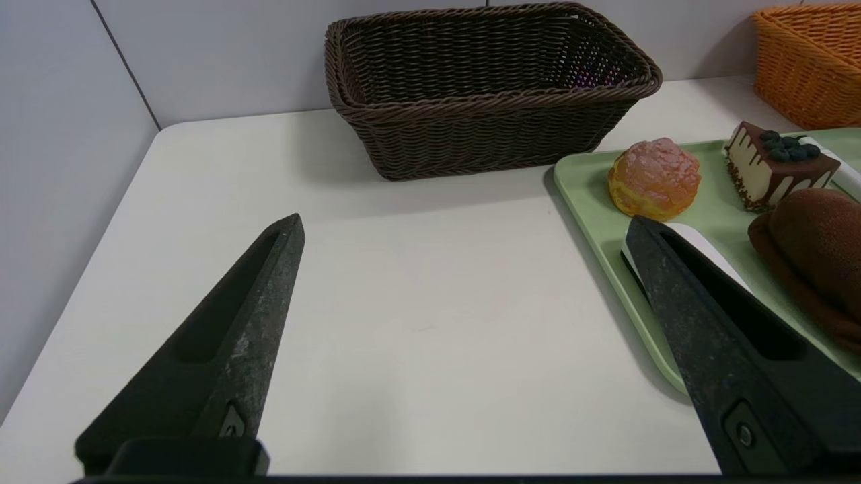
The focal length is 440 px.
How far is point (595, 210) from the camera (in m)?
0.396
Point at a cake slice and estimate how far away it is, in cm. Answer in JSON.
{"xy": [778, 165], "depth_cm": 36.8}
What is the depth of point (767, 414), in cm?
6.9
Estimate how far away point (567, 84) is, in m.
0.509
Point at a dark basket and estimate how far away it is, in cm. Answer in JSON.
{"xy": [414, 83], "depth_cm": 51.3}
